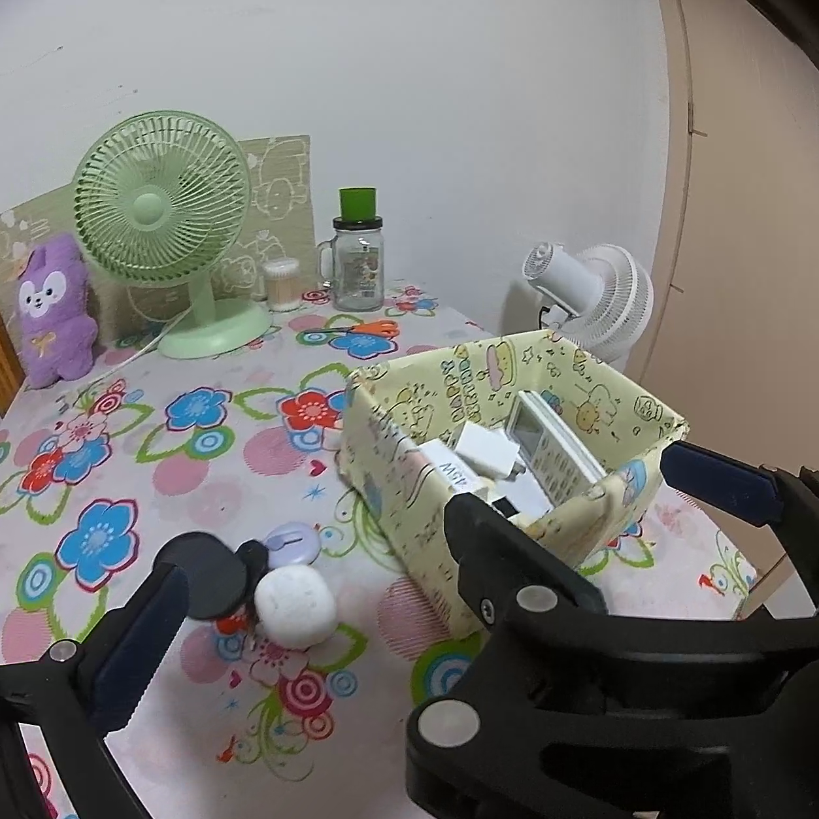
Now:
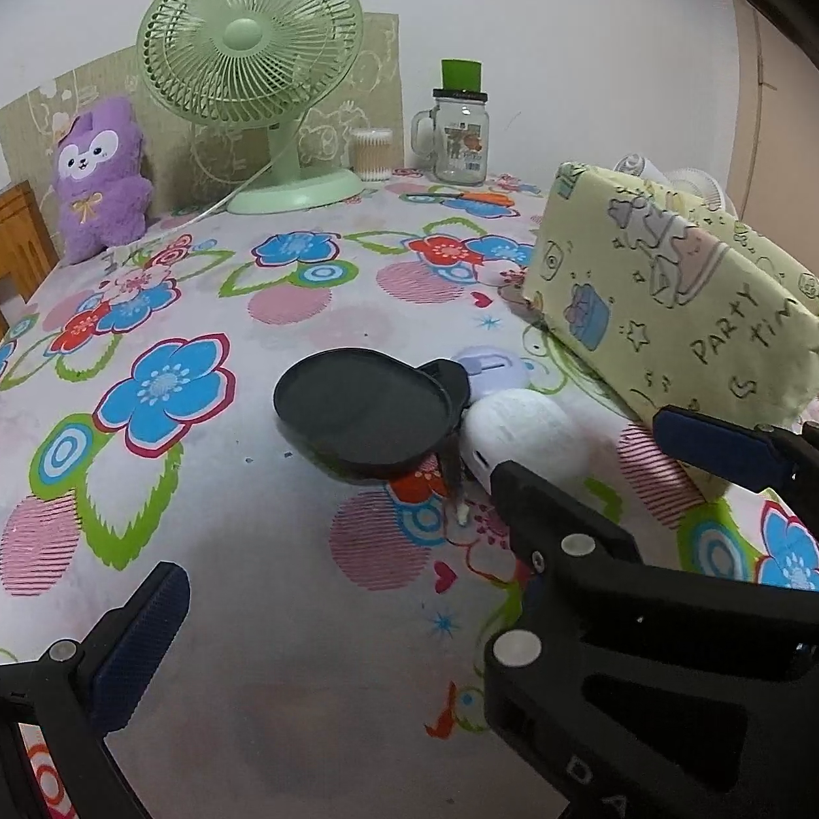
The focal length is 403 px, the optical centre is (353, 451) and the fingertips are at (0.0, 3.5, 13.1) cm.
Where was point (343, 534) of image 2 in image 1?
[187, 650]
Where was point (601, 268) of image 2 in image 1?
[372, 464]
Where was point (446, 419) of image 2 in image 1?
[244, 586]
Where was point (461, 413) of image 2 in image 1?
[258, 580]
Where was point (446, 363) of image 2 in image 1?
[255, 543]
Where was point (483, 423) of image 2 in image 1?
[261, 592]
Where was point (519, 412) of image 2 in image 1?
[287, 585]
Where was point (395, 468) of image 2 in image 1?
[208, 618]
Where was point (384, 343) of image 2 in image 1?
[232, 518]
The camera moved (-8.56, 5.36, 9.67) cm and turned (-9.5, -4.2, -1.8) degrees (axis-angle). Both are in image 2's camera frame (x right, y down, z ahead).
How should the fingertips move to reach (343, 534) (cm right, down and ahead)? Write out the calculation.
In image 1: (187, 650)
Lens distortion: too large to triangulate
Depth ≈ 13.7 cm
Right of the camera = (x - centre x) × depth / focal length = (343 - 353) × 13.7 / 403 = -0.3 cm
Down from the camera = (y - centre y) × depth / focal length = (534 - 451) × 13.7 / 403 = 2.8 cm
Offset = (right, down, depth) - fingertips = (-0.3, 2.8, 13.7) - (0.0, 3.5, 13.1) = (-0.3, -0.7, 0.6) cm
Would the fingertips close on that exact spot? maybe
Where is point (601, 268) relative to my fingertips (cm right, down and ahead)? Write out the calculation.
In image 1: (372, 464)
Lens distortion: too large to triangulate
Depth ≈ 14.7 cm
Right of the camera ≈ 11.5 cm
Down from the camera ≈ -8.5 cm
Offset = (right, down, depth) - fingertips = (11.5, -8.5, 14.7) - (0.0, 3.5, 13.1) = (11.5, -12.0, 1.6) cm
Would the fingertips close on that exact spot? no
